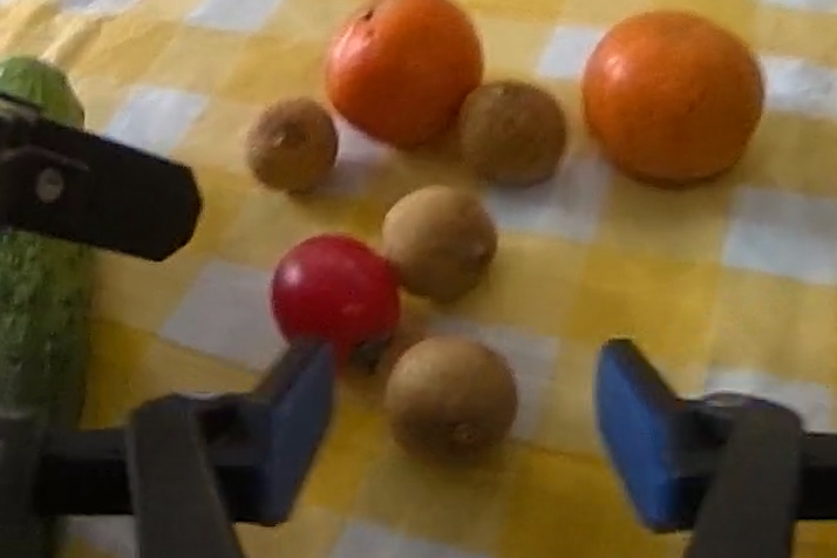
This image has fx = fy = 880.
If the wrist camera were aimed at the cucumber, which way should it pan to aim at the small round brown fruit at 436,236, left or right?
right
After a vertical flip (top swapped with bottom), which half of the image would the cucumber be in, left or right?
left
